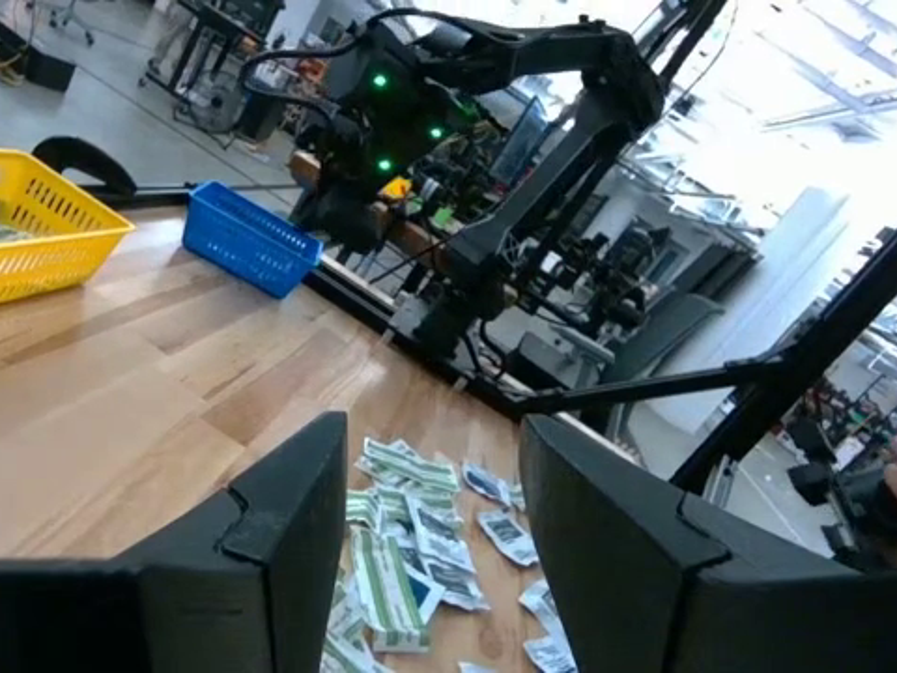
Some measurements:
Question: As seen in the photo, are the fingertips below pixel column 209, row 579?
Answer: No

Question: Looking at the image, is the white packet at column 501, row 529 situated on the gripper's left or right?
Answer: Right

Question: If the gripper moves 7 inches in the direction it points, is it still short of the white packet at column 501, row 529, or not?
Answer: Yes

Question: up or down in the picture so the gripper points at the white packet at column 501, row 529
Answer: Down

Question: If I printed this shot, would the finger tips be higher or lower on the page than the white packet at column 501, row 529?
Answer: Higher

